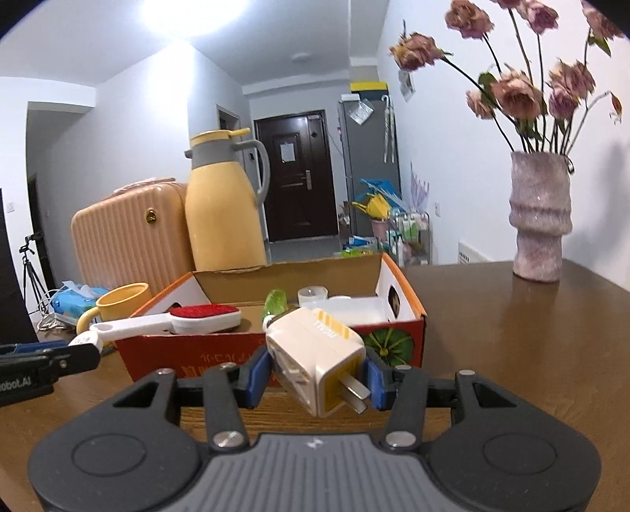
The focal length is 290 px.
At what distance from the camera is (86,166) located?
8.175 feet

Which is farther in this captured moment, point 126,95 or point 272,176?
point 272,176

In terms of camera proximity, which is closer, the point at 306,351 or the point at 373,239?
the point at 306,351

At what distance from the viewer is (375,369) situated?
0.363 ft

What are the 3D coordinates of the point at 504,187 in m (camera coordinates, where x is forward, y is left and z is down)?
(0.878, -0.698, -0.359)

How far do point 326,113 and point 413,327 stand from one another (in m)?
4.733

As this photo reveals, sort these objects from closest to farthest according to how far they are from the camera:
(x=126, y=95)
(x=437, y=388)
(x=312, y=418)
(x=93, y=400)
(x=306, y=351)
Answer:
(x=437, y=388) → (x=306, y=351) → (x=312, y=418) → (x=93, y=400) → (x=126, y=95)

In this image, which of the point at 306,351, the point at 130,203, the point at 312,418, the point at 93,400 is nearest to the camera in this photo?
the point at 306,351

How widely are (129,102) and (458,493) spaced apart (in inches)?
142.08

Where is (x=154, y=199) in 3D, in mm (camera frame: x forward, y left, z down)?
(460, 295, -156)

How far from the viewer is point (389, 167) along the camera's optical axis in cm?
276.9

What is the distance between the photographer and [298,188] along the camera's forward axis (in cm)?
452.1

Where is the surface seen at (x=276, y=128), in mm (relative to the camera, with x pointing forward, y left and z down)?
(4255, 650, -2526)

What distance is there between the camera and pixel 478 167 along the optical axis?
1.061 meters

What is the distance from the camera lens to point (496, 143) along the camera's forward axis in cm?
85.8

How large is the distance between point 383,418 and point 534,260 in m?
0.437

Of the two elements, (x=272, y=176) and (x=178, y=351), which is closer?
(x=178, y=351)

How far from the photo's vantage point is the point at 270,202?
4.638 metres

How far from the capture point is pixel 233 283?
47.8 cm

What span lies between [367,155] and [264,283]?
2.702 m

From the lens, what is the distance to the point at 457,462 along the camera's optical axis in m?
0.045

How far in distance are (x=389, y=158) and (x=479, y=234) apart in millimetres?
1894

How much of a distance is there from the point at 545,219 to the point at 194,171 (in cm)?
63.3
